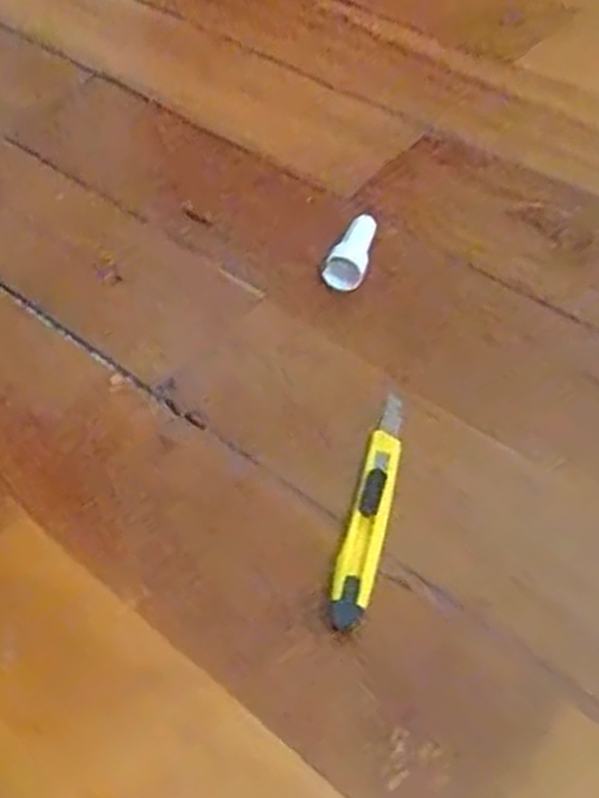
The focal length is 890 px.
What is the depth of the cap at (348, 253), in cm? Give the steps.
Opposite edges: (371, 215), (332, 291)
Actual size across the line of sight ≈ 4.7 cm
Size in pixels = sqrt((371 - 332)^2 + (291 - 215)^2) = 85 px
Distance = focal length * actual size / size in pixels = 890 * 4.7 / 85 = 49.2 cm
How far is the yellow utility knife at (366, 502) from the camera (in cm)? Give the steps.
Opposite edges: (397, 399), (340, 631)
Actual size across the line of sight ≈ 10.7 cm
Size in pixels = sqrt((397 - 340)^2 + (631 - 399)^2) = 239 px
Distance = focal length * actual size / size in pixels = 890 * 10.7 / 239 = 39.8 cm
